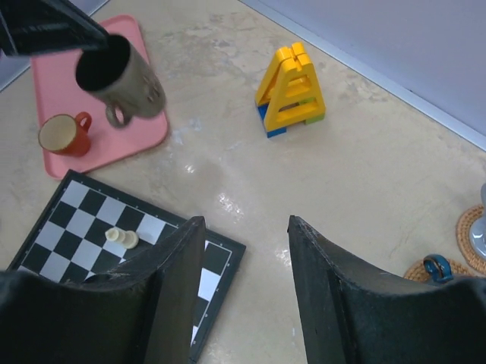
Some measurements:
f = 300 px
How far does the woven coaster at (473,214) sit to either side of the jaws? I need it in centimeters. Digits only. Positive means right.
=> +31.0
Where's the orange cup at (63,134) relative to the claw, left or right?
=> left
If you want to line up with the chessboard at (66,248), is it a left or a right move?
=> left
Measured only along the gripper's pointing direction, how far away from the fingertips is the orange cup at (63,134)? I need it in centimeters. Digits only.
=> 27.2
Would the hand remain short of the woven coaster at (473,214) following a 36 cm forward move along its axis?
=> No
How far is it, along the gripper's heading, from the fingertips to the chessboard at (66,248)? I need it in centimeters. Digits only.
=> 12.8
